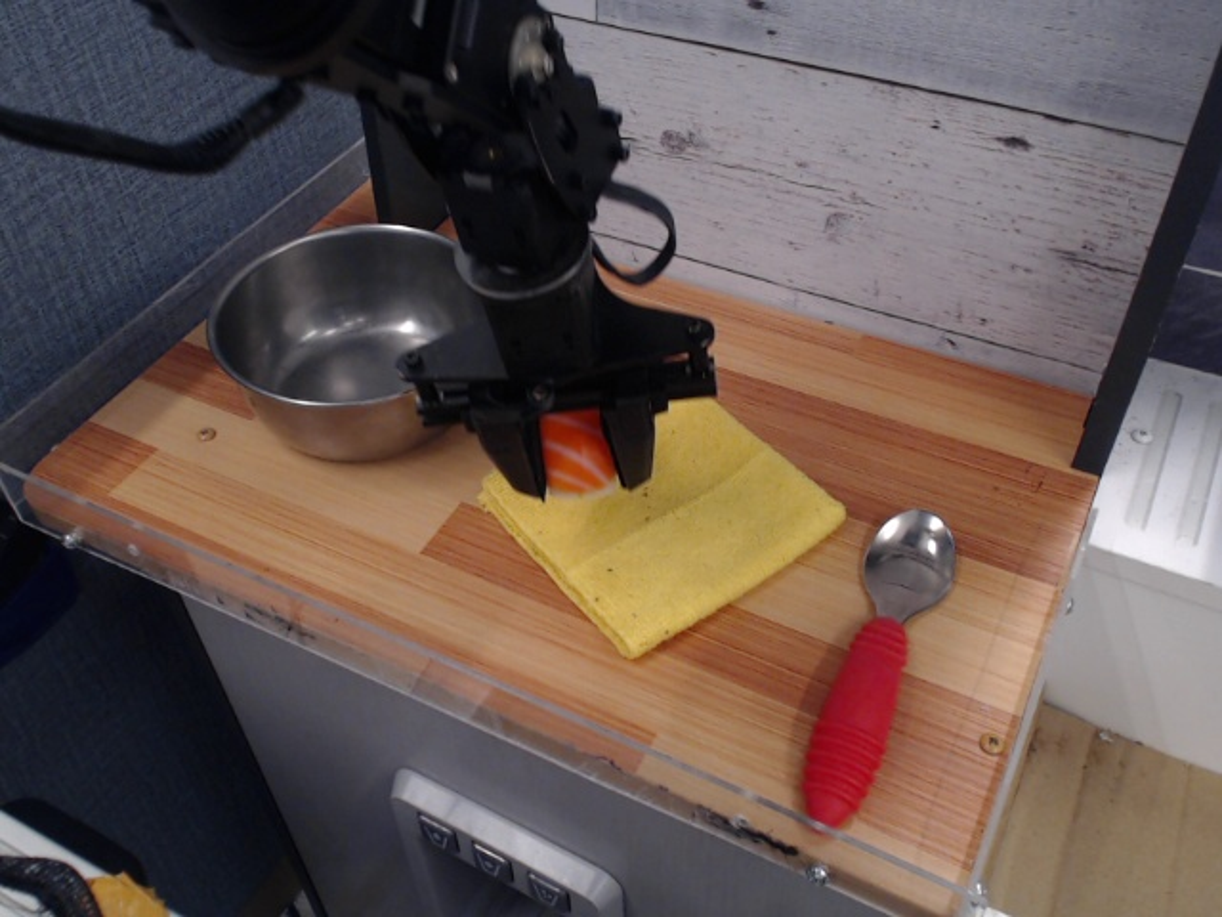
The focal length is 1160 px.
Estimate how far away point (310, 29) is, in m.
0.210
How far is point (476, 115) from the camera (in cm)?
26.4
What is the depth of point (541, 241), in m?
0.319
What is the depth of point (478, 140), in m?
0.315
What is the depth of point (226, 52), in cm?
21.6
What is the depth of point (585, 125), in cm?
30.8
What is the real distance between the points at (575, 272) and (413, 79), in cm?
9.6
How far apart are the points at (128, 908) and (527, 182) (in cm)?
19.8
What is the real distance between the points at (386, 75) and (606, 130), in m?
0.093
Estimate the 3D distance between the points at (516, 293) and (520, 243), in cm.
1.4
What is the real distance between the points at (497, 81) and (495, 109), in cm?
0.7
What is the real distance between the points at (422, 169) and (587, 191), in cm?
4.6
